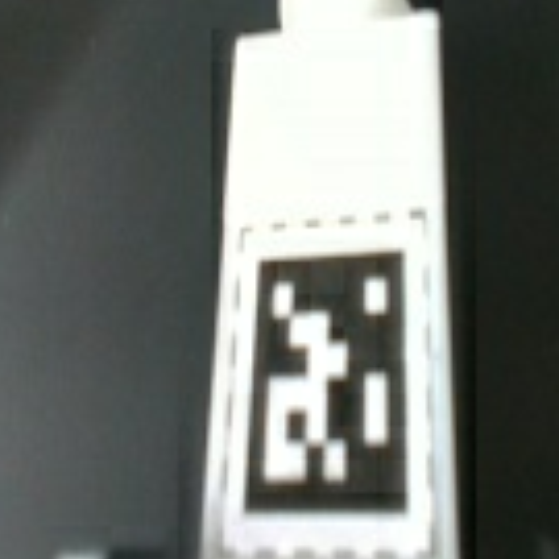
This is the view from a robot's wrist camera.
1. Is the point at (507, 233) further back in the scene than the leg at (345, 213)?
Yes.
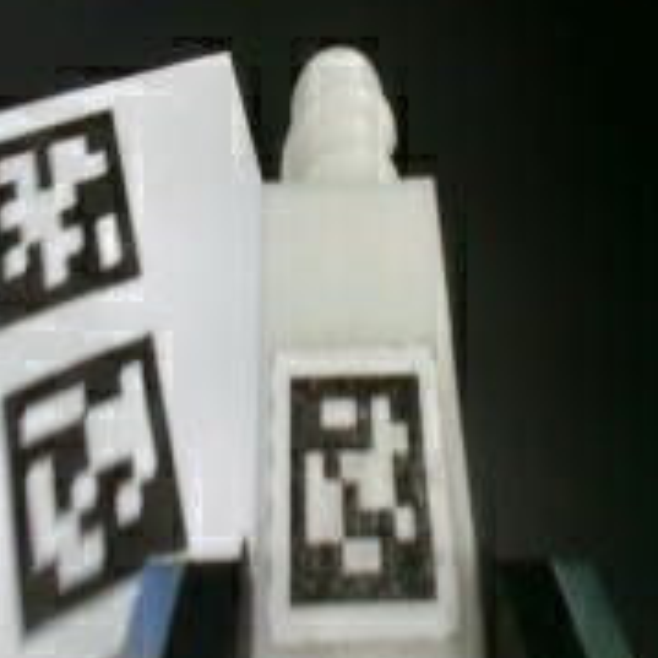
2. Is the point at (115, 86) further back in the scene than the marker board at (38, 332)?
Yes.
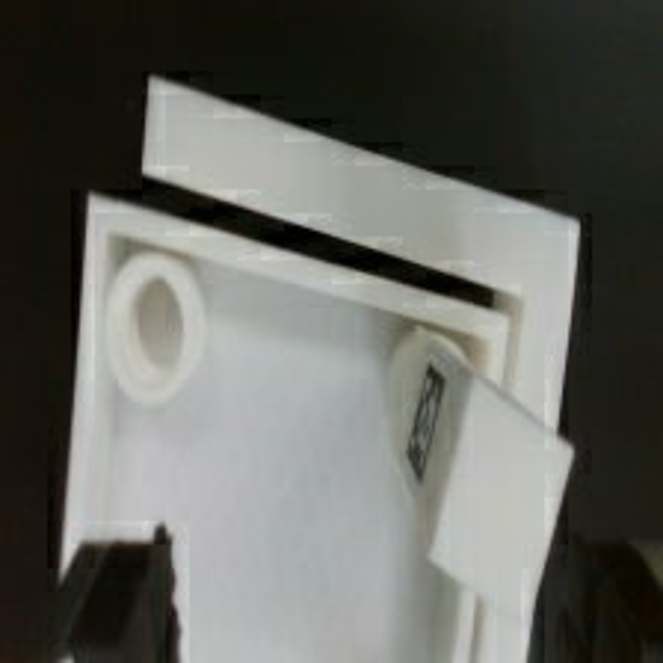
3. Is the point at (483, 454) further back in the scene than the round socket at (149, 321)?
No.
